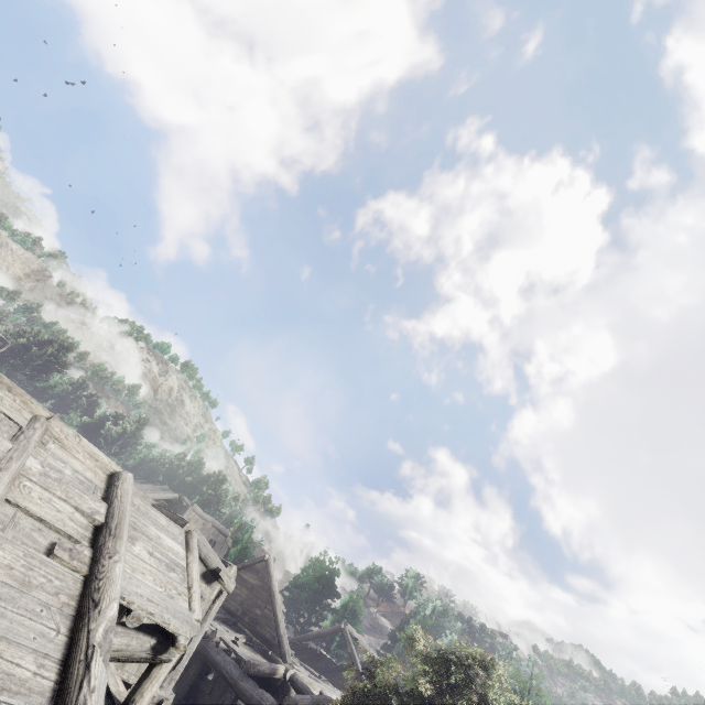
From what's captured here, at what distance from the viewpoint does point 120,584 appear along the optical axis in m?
5.79

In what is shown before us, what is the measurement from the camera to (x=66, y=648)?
4.67m

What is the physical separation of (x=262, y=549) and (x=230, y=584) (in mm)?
43147

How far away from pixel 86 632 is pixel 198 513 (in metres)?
25.2

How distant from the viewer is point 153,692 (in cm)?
665

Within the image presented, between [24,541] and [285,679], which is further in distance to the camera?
[285,679]

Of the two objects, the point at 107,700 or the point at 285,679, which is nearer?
the point at 107,700

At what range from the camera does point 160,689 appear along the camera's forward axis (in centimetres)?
880

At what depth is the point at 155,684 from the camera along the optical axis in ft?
21.9

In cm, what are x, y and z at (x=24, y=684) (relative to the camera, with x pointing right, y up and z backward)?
(-373, -378, -401)

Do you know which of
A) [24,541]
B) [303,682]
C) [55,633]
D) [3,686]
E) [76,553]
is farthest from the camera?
[303,682]

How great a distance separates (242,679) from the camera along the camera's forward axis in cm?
1279

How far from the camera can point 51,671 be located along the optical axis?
14.2 ft

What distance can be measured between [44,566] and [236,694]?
1162 centimetres

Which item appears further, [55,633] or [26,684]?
[55,633]

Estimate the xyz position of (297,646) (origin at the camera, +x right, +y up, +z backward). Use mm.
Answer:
(-3725, -20053, -24078)

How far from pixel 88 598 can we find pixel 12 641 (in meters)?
1.13

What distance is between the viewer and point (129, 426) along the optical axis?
6206 cm

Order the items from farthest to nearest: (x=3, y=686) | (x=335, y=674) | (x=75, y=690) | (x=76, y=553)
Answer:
1. (x=335, y=674)
2. (x=76, y=553)
3. (x=75, y=690)
4. (x=3, y=686)

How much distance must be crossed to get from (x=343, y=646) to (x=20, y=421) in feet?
114

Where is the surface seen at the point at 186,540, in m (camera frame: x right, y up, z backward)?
(-4.25, -4.82, -9.05)

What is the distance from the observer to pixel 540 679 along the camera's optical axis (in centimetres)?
2325

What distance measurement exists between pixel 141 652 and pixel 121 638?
1.82 feet
